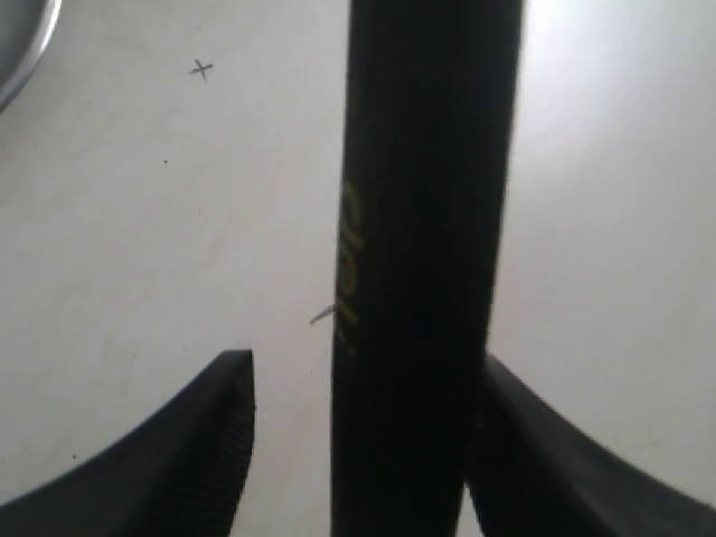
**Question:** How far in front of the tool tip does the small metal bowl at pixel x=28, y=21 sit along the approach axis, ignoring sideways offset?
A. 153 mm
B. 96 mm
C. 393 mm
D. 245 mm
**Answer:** B

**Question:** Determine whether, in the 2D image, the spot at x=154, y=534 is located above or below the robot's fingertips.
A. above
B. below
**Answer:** B

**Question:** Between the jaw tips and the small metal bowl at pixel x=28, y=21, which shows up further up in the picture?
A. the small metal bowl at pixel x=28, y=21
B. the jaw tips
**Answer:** A

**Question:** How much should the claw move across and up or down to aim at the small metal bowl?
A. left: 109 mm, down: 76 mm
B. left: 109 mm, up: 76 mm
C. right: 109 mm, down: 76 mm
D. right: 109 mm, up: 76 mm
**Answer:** B

